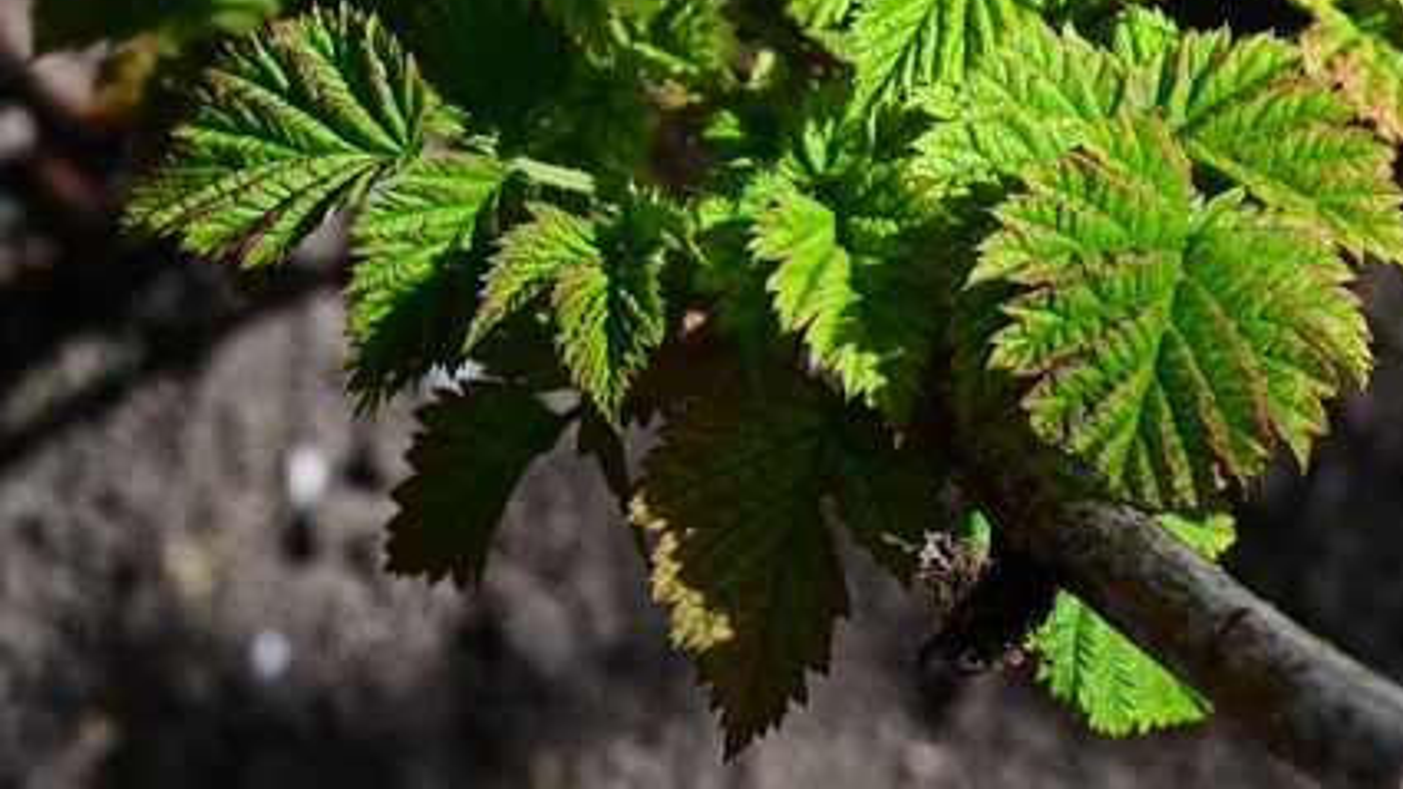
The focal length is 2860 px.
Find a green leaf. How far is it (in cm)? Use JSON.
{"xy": [1203, 110], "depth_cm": 35.7}
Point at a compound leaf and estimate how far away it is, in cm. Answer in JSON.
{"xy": [1166, 318], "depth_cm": 33.8}
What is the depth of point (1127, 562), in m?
0.330
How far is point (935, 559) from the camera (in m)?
0.348
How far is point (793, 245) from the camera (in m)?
0.346
